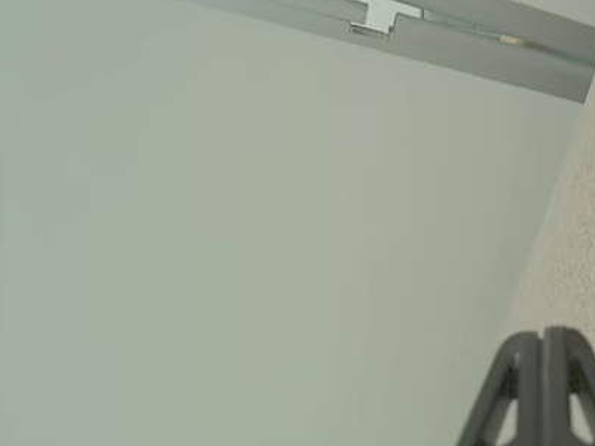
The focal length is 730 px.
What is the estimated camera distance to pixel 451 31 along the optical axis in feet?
2.18

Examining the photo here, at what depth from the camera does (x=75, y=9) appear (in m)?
0.68

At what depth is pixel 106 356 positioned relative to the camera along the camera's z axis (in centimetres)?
80.9

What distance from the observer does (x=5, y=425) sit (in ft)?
2.76

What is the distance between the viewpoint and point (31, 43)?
0.69 metres

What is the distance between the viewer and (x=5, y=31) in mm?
690

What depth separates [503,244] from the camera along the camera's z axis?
2.503ft

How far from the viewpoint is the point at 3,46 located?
2.279ft
